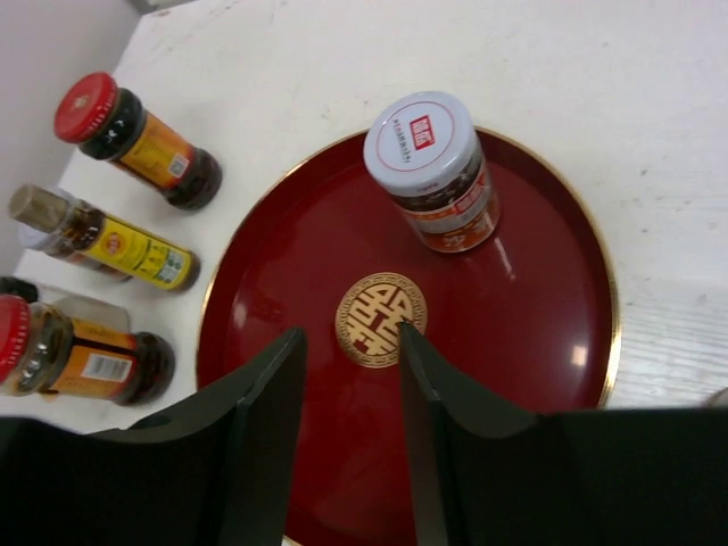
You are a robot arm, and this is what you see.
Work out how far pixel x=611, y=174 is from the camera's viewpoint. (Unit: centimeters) Roughly 28.9 centimeters from the viewpoint.
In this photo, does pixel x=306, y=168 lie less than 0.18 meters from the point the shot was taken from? no
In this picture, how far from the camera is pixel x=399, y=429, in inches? Somewhere near 11.5 inches.
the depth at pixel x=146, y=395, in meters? 0.380 meters, roughly.
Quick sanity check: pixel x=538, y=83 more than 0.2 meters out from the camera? yes
